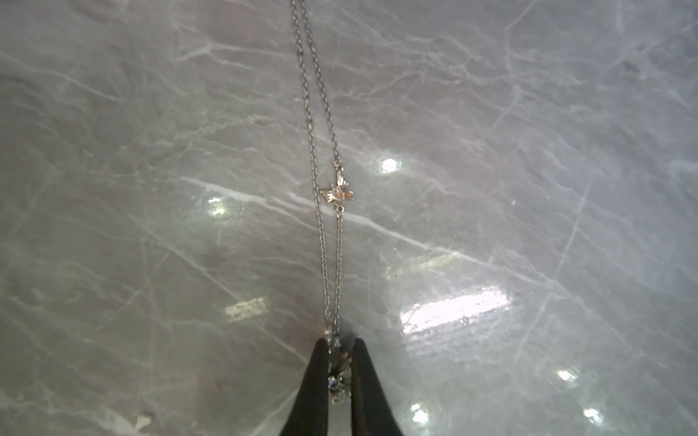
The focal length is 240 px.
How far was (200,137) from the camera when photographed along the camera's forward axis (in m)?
0.092

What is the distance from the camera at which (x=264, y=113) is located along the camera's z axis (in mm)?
92

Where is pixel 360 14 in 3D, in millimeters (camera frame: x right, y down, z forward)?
(7, -70, 92)

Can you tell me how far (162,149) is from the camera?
3.61 inches

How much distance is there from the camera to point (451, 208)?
9.6cm

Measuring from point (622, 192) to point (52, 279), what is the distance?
0.735 ft

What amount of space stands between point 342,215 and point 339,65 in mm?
53

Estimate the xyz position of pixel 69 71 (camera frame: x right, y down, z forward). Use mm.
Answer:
(-100, -49, 90)

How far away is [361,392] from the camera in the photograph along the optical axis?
0.068 metres

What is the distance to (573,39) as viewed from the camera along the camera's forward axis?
0.310 ft

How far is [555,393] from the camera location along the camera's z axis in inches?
3.94

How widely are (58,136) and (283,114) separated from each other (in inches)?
3.28

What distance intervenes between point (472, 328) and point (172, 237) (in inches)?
4.80

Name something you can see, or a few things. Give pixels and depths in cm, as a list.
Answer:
- marble tabletop [151, 151]: 9.2 cm

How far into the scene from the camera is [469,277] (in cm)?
9.7
